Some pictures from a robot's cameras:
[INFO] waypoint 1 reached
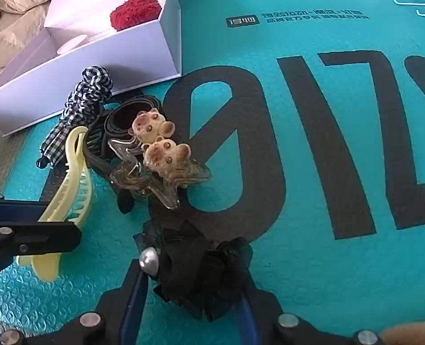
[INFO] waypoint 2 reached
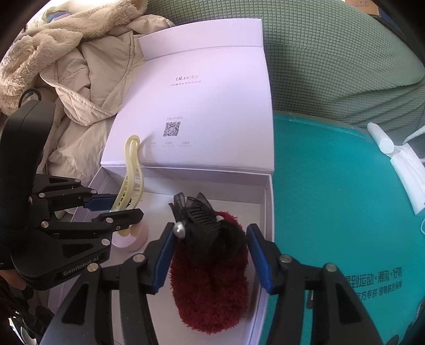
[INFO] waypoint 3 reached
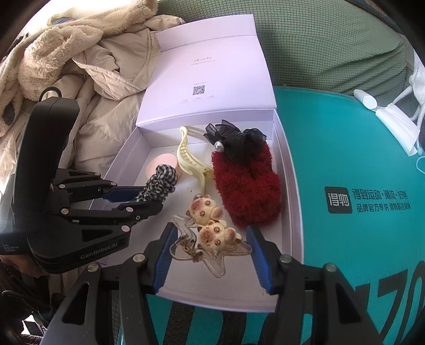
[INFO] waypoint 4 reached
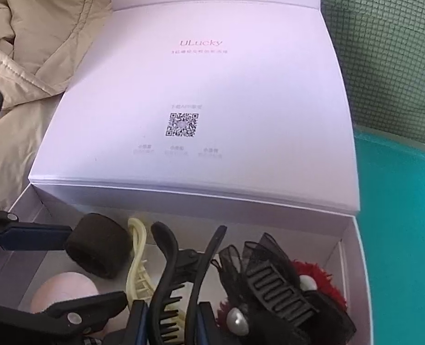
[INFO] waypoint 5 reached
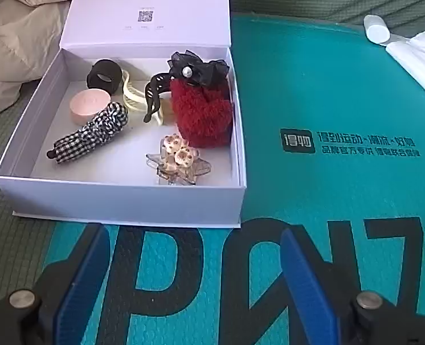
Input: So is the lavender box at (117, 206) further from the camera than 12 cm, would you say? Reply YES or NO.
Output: YES
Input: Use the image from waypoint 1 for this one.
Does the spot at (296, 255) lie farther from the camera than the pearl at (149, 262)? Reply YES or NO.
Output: YES
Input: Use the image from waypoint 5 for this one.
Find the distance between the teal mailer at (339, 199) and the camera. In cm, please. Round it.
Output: 35
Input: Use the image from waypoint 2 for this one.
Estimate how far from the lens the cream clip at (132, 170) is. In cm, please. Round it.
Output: 15
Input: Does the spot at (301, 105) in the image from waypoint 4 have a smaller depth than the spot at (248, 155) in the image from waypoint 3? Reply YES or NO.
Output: NO
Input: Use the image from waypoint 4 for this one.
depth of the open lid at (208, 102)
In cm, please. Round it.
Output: 19
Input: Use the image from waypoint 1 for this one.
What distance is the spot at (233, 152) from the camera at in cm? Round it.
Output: 17
